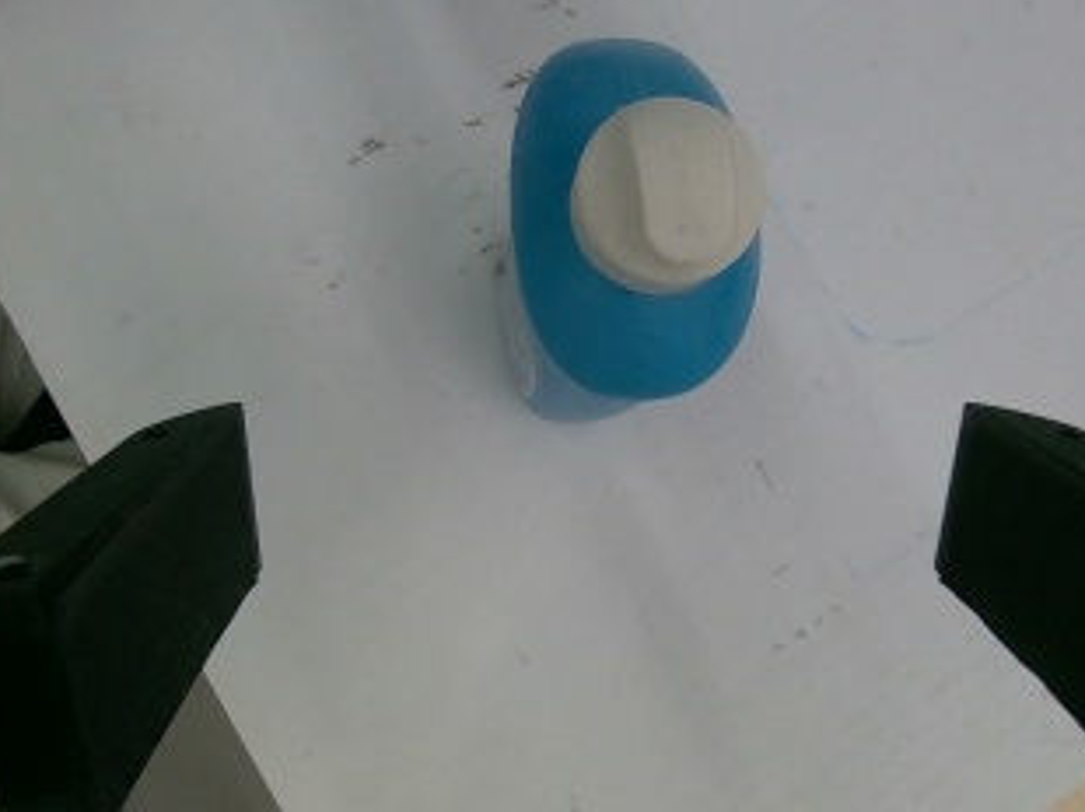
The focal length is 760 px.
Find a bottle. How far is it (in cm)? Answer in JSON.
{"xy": [638, 236], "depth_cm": 12.4}
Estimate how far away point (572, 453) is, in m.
0.314
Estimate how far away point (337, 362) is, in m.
0.312
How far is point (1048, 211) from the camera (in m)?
0.330
